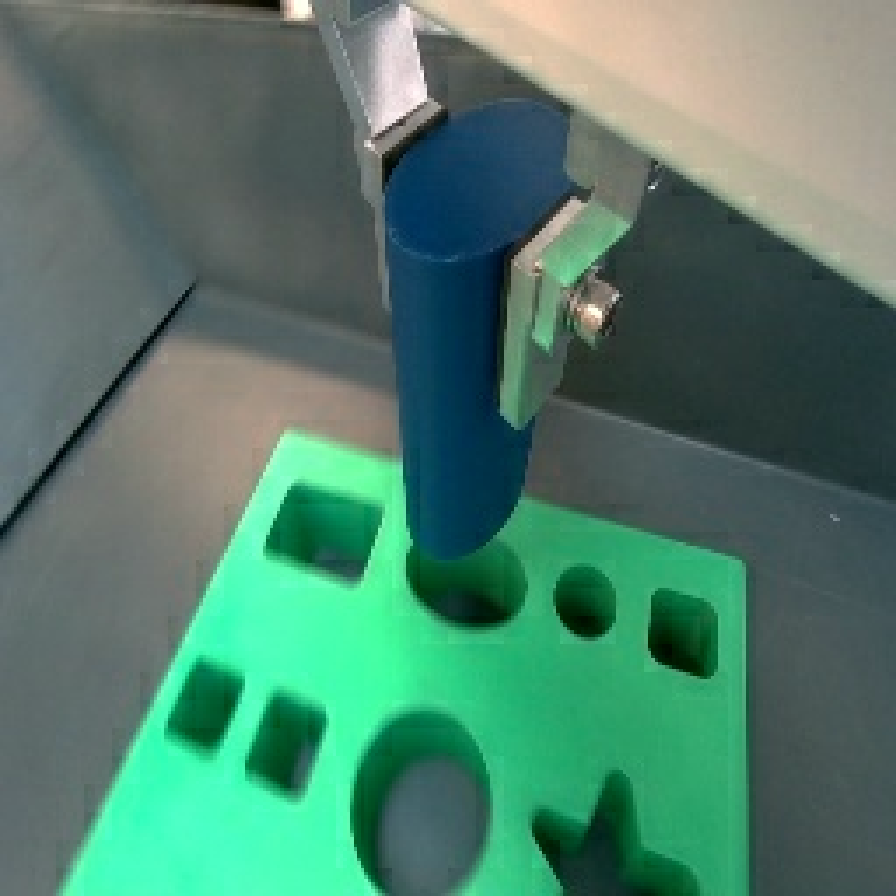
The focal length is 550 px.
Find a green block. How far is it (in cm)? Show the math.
Position in the image: (600, 670)
Edges: (173, 665), (743, 665)
Apparent size = 743 - 173 = 570 px
Real size: about 23.8 cm
Distance = focal length * real size / apparent size = 550 * 23.8 / 570 = 23.0 cm
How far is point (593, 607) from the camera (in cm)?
25.2
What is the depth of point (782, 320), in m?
0.278
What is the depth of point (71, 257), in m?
0.397
